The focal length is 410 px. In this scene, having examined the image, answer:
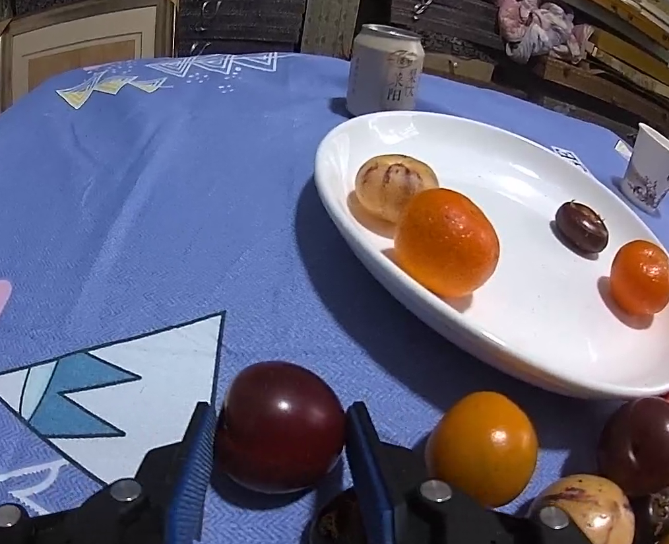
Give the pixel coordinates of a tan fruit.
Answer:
[394,185]

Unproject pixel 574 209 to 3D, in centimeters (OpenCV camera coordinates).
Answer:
(16.7, -4.6, 24.4)

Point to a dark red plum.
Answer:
(279, 435)

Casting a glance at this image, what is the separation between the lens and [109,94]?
351 mm

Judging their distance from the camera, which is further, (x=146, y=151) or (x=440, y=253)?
(x=146, y=151)

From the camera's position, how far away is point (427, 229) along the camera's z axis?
158 mm

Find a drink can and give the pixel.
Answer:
(384,72)

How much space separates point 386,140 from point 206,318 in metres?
0.18

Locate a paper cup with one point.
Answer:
[655, 169]

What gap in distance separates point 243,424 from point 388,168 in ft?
0.48

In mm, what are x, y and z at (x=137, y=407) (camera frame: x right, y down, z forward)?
(-70, 48, 128)

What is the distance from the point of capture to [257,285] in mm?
182

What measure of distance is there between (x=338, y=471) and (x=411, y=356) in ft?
0.20

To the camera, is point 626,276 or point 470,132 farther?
point 470,132

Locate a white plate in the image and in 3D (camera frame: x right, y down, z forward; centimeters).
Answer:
[536, 336], at (9.8, 2.8, 17.7)

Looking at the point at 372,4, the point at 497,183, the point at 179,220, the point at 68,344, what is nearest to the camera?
the point at 68,344

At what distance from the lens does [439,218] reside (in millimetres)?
158

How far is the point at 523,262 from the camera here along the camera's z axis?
0.22m

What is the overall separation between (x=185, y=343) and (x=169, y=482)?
0.269ft

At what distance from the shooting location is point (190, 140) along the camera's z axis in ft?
0.93

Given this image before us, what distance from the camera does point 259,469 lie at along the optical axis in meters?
0.10

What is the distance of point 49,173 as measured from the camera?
9.19 inches

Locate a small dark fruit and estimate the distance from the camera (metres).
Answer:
(580,227), 0.236 metres
